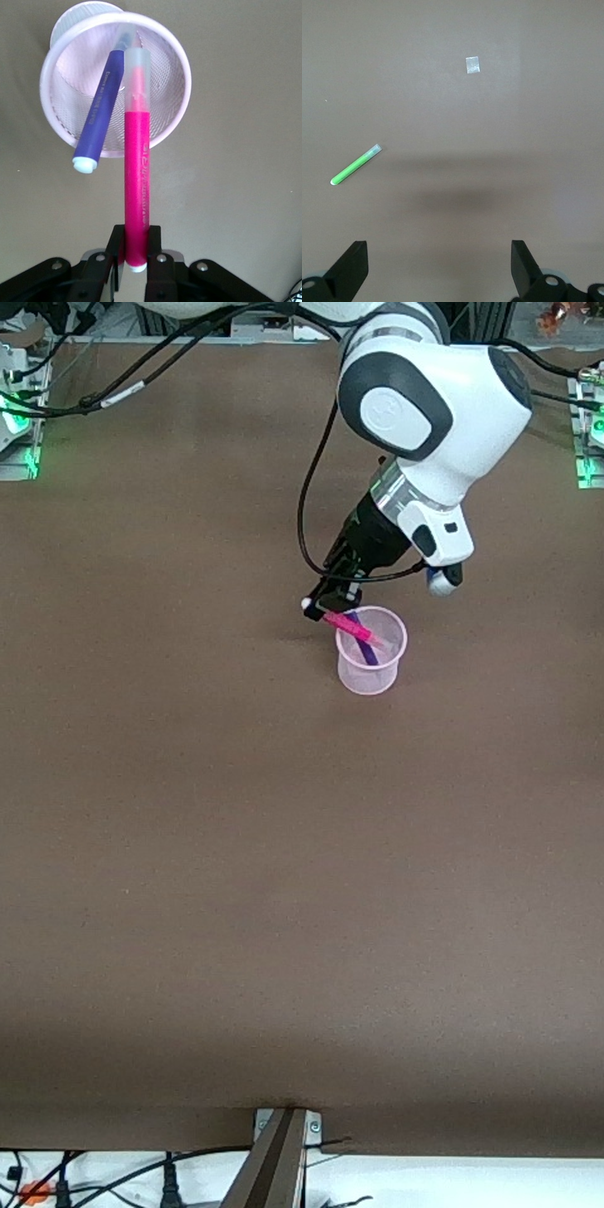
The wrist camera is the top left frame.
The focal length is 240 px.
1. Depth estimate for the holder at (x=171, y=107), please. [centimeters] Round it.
Maybe 18 centimeters.
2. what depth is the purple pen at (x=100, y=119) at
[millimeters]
Its depth is about 154 millimeters.
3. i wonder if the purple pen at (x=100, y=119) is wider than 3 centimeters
nope
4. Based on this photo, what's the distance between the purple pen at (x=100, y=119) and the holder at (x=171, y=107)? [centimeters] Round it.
I get 5 centimeters.
